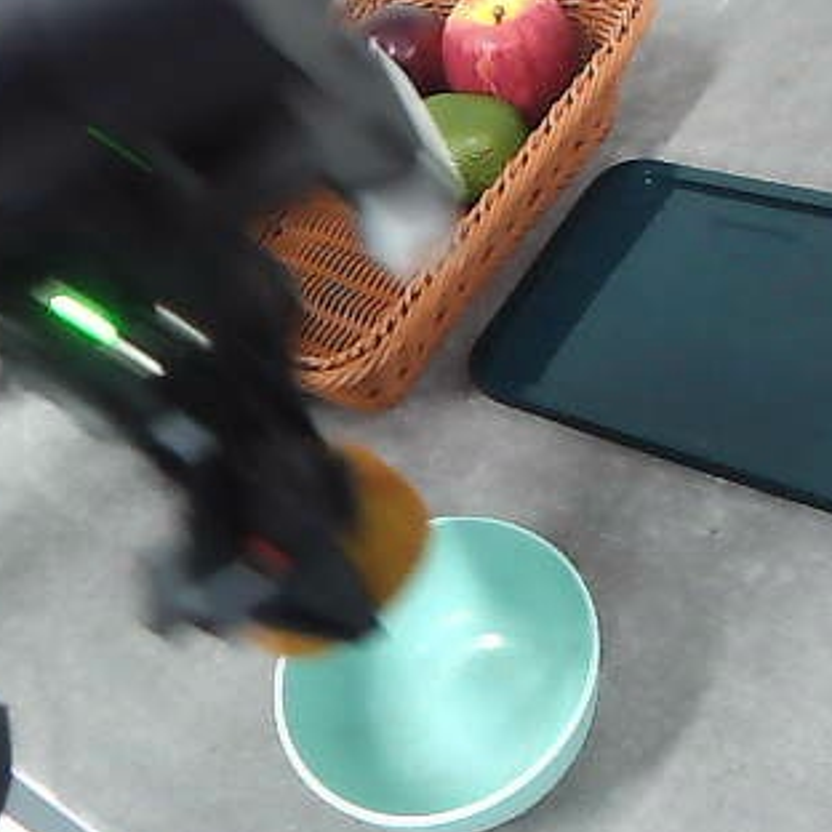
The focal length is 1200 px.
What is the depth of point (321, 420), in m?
0.586
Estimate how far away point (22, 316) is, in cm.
27.5
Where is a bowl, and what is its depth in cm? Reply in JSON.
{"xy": [433, 726], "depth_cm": 46.5}
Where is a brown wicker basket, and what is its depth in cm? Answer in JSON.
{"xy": [366, 345], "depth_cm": 51.9}
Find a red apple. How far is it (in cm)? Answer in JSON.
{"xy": [510, 38], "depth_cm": 60.5}
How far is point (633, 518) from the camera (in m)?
0.503
